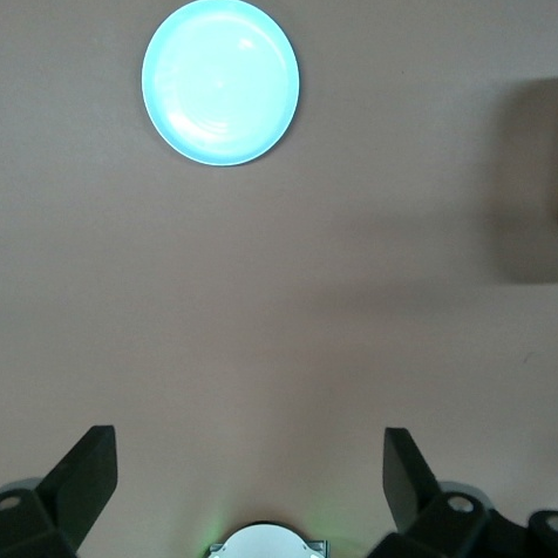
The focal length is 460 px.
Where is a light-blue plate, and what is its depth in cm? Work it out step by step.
Location: (220, 82)
Opposite edges: (142, 81), (298, 81)
Apparent size = 298 - 142 = 156 px
Physical size ≈ 18.6 cm
Depth = focal length · physical size / apparent size = 460 · 18.6 / 156 = 54.8 cm
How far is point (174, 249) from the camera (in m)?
0.600
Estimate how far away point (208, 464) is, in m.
0.679
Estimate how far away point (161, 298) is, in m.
0.617
